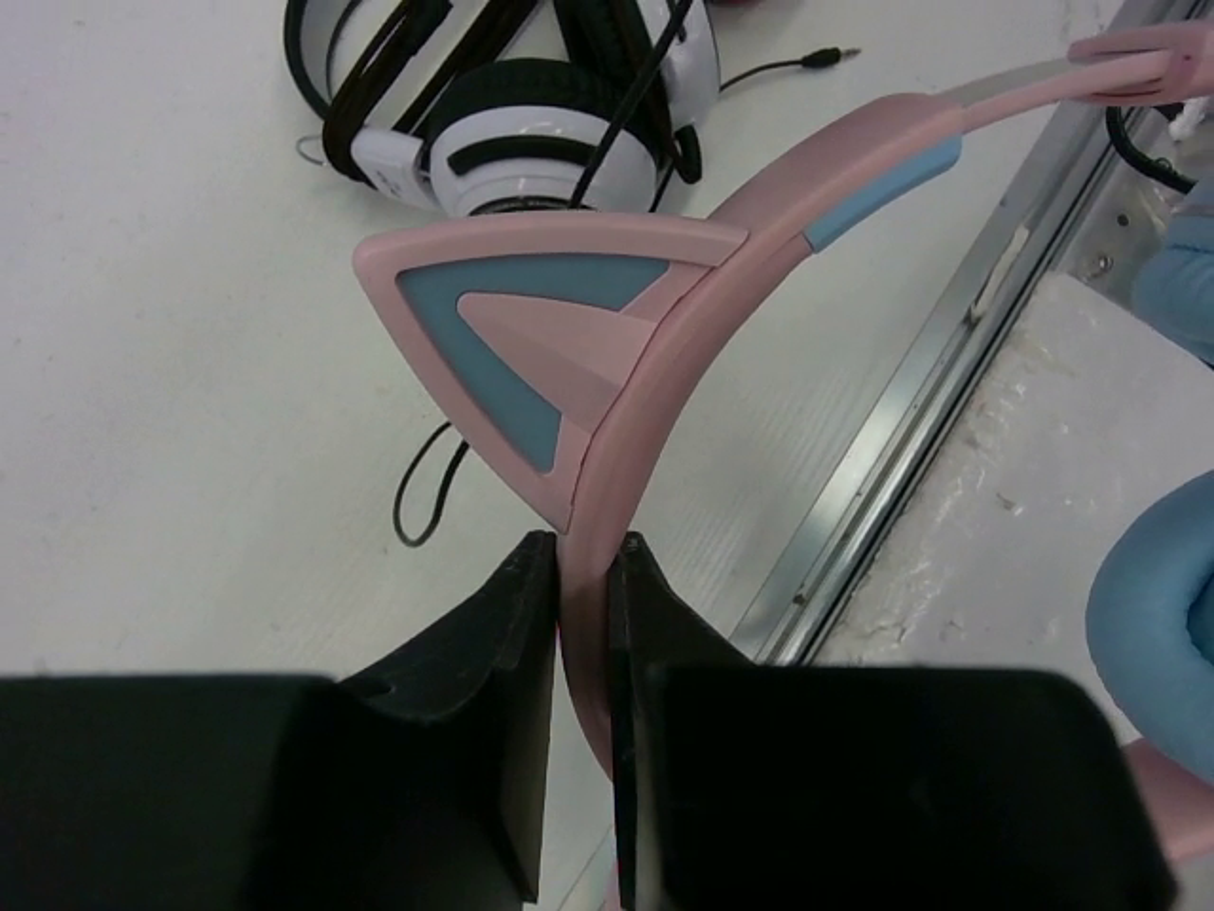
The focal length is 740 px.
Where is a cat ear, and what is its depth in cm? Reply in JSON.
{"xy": [524, 317], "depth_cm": 10.1}
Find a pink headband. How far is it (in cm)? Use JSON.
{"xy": [562, 361], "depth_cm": 10.4}
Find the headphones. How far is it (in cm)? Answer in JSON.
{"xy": [499, 133], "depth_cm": 27.7}
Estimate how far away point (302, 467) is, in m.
0.352
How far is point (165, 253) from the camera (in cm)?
35.6
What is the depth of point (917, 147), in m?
0.104
